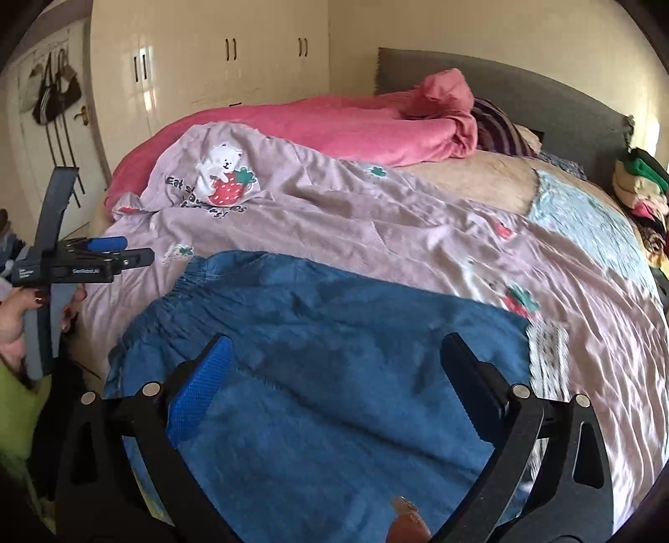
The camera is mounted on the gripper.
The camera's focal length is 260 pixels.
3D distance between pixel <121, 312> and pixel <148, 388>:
0.324 m
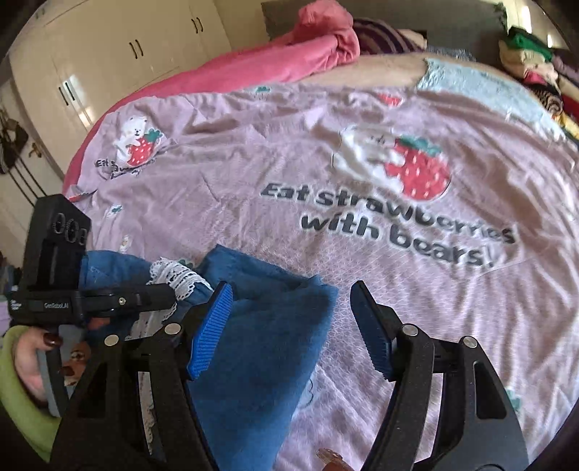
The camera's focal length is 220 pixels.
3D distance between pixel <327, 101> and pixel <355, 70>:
0.426 m
